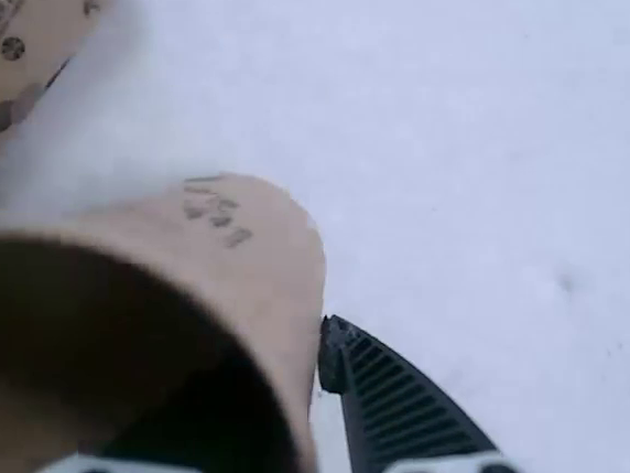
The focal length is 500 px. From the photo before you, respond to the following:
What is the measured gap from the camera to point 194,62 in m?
0.16

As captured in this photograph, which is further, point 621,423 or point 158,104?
point 621,423

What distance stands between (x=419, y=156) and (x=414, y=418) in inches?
4.10

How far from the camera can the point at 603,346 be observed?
0.19 meters

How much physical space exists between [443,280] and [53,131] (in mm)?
136

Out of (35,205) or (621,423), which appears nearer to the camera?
(35,205)

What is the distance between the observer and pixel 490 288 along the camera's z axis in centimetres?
18.0

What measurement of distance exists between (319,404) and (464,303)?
0.203 ft

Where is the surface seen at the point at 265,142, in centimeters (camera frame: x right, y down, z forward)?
(-1.6, -3.1, 16.5)

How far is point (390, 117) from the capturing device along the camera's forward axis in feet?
0.57

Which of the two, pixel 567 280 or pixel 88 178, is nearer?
pixel 88 178

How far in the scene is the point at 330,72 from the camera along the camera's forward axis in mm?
169

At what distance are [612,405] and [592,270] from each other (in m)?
0.05

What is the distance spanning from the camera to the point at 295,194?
0.548ft

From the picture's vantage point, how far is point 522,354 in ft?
0.60

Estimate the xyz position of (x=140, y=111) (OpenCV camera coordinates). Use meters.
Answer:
(-0.055, -0.039, 0.158)

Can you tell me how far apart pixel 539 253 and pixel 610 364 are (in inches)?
2.08

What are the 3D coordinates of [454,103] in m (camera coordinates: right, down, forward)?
(0.049, -0.047, 0.177)

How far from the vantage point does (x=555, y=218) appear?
18.5cm

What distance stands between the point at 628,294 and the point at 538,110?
79mm

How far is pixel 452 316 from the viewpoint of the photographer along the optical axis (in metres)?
0.18
